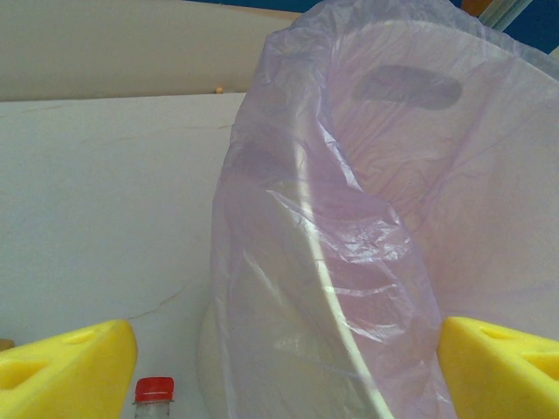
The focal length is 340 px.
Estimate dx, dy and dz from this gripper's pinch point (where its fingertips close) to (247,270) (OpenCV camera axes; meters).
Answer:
(-0.011, -0.017, 0.009)

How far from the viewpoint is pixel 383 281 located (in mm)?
87

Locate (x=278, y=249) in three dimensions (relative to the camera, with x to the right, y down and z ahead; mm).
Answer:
(0, 11, 90)

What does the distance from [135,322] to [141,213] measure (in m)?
0.120

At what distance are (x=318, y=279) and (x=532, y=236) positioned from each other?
0.250 metres

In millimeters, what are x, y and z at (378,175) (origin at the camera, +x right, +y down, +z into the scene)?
(83, -28, 288)

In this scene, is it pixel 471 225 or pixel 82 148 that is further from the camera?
pixel 82 148

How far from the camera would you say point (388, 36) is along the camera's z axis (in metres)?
0.182

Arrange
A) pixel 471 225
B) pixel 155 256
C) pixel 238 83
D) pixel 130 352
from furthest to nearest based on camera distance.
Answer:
pixel 238 83, pixel 155 256, pixel 471 225, pixel 130 352

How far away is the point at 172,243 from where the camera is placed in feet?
1.255

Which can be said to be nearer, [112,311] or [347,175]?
[347,175]

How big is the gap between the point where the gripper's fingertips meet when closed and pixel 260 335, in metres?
0.008

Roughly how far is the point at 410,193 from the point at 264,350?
0.240 m

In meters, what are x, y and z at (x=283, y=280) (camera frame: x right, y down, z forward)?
(0.001, 0.019, 0.089)

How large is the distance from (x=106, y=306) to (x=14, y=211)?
0.442 ft

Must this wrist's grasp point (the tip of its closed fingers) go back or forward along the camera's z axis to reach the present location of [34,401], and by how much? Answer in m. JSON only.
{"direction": "back", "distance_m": 0.034}

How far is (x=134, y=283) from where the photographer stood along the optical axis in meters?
0.347

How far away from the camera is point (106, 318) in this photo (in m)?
0.322

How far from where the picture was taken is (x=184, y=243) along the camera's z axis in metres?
0.388

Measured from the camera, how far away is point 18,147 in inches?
14.66

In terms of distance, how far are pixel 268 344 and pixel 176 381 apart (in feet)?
0.888

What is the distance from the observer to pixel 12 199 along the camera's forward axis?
0.344 m

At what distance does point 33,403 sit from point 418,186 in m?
0.288

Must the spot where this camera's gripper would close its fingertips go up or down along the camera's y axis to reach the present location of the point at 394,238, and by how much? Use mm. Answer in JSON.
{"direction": "up", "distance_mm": 27}

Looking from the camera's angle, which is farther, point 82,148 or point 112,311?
point 82,148

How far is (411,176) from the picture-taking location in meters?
0.285

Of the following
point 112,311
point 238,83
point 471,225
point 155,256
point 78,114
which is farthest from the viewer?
point 238,83
